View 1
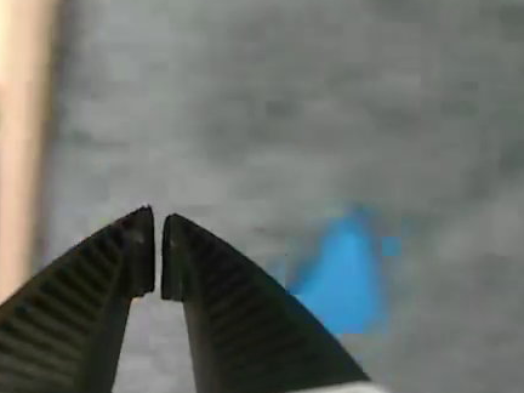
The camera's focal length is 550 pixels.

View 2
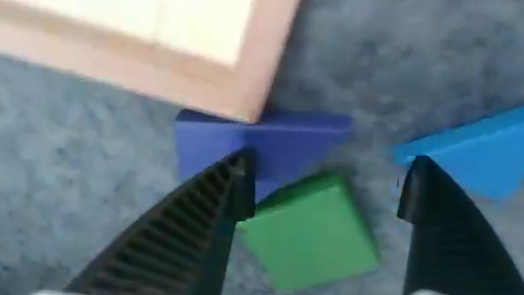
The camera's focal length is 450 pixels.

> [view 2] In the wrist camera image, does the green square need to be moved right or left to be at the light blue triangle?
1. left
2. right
2
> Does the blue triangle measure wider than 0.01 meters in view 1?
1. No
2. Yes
2
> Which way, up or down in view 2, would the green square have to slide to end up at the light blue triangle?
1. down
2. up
2
